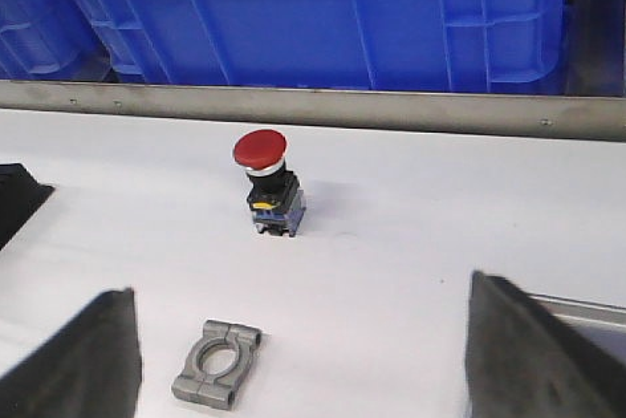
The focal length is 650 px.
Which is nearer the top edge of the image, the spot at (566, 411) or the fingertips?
The fingertips are nearer the top of the image than the spot at (566, 411).

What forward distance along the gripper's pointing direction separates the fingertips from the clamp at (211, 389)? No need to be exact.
Roughly 21 cm.

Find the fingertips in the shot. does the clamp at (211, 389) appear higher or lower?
In the shot, the clamp at (211, 389) appears lower than the fingertips.

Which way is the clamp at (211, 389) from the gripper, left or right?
My answer: left.

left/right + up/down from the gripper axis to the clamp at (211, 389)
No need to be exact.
It's 5 cm left and 19 cm down in the gripper's frame.

